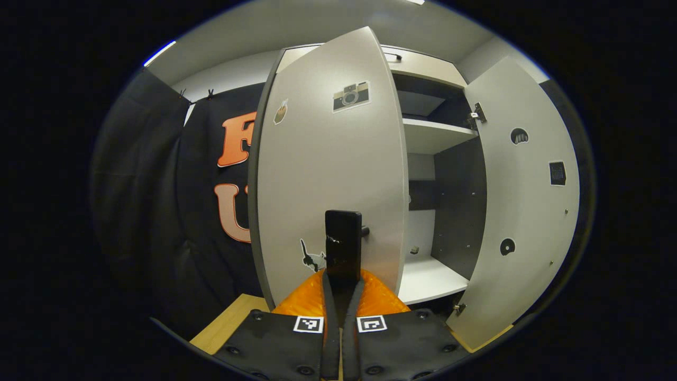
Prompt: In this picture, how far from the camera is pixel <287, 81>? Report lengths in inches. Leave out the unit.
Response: 9.1

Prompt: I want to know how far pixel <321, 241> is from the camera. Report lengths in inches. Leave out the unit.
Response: 6.8

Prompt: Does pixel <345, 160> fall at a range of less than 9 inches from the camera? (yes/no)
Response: yes

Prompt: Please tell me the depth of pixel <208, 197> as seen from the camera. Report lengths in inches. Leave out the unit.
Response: 29.6

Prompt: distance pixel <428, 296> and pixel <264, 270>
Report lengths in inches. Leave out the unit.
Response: 14.7

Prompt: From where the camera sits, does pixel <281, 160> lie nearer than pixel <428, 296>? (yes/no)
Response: yes

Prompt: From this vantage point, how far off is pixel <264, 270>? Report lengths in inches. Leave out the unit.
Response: 10.0

